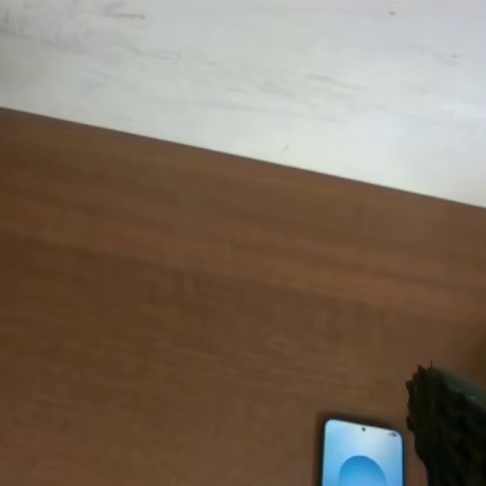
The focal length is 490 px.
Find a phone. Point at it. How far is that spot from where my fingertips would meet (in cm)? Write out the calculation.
Where the fingertips would meet: pixel (188, 389), depth ≈ 9.5 cm
Phone: pixel (364, 461), depth ≈ 43.5 cm
Ahead = object depth − fingertip depth = 43.5 − 9.5 = 34.0 cm
Right of the fingertips ≈ 15.5 cm
Down from the fingertips ≈ 18.6 cm
Distance = √(ahead² + right² + down²) = √(34.0² + 15.5² + 18.6²) = 41.7 cm
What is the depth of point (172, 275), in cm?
50.3
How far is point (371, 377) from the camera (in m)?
0.48
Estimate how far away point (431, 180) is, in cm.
55.6
